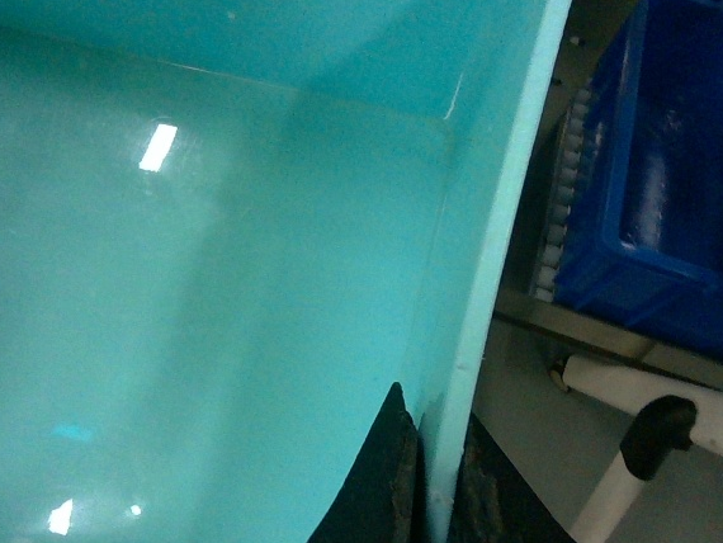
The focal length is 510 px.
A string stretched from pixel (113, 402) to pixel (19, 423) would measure 3.1 cm.
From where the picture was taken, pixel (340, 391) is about 17.1 cm away.
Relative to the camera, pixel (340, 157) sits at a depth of 18.4 cm.
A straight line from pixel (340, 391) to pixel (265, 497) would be 4.2 cm long.
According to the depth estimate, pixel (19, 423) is 17.2 cm from the camera.
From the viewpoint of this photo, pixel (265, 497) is 16.6 cm away.
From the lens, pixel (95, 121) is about 18.8 cm away.
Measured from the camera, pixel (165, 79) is 18.9 cm away.
